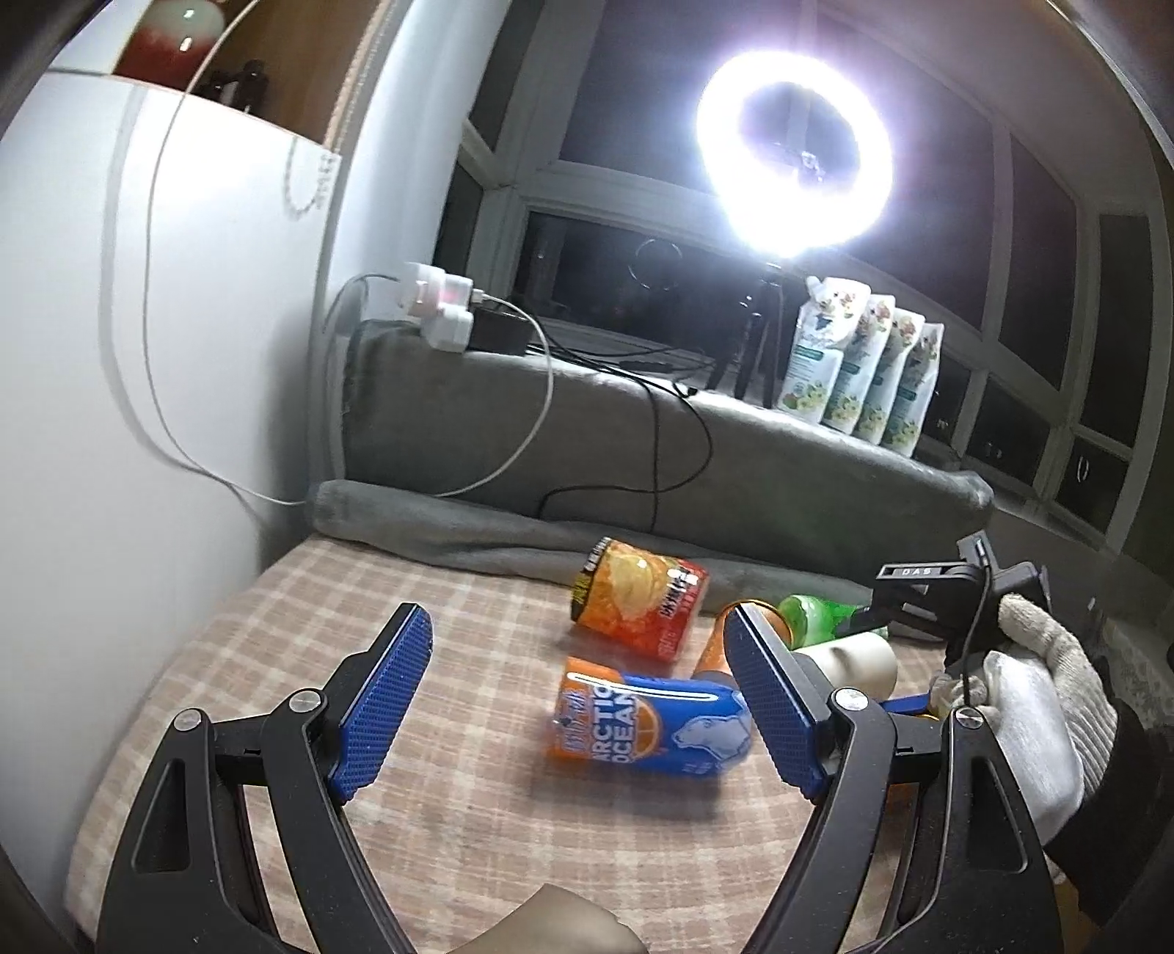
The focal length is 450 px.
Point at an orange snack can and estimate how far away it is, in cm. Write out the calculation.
Location: (637, 597)
Opposite edges: (583, 569), (692, 620)
Apparent span = sqrt((692 - 583)^2 + (620 - 569)^2) = 120 px
Actual span: about 9.2 cm
Depth = focal length * actual span / apparent span = 450 * 9.2 / 120 = 34.5 cm
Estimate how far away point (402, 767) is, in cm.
20.8
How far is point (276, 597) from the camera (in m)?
0.300
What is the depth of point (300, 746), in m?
0.059
